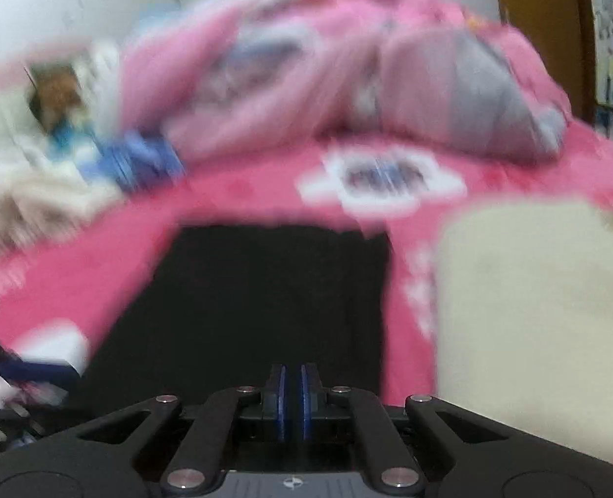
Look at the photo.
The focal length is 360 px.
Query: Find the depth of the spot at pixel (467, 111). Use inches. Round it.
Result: 20 in.
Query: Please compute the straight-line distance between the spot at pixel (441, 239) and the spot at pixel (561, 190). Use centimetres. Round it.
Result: roughly 33 cm
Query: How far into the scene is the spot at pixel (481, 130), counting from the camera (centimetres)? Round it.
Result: Somewhere near 51 cm.
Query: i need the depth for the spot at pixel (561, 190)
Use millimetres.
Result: Somewhere near 425 mm.
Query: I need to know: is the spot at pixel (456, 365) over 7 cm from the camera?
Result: yes
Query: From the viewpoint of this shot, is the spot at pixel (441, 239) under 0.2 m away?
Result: no
